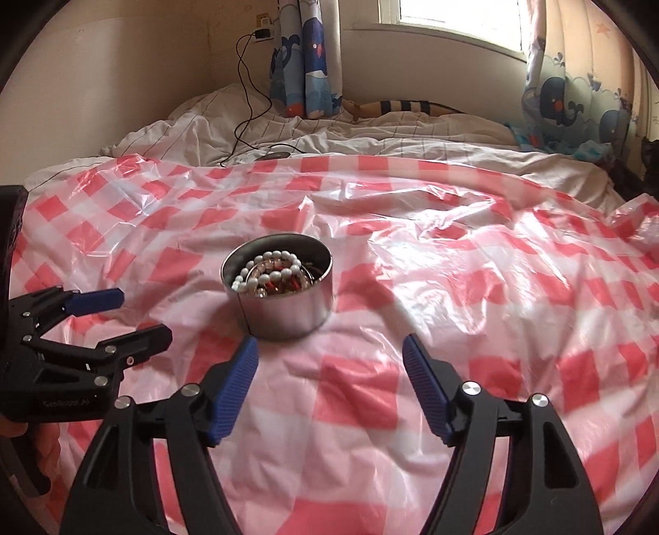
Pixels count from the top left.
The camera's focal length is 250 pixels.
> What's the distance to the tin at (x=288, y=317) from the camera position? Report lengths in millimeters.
Roughly 195 millimeters
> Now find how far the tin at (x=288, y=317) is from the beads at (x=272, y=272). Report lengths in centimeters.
Roughly 4.2 centimeters
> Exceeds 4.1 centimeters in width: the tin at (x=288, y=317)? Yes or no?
Yes
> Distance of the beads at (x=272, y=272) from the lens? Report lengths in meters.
Roughly 0.210 meters
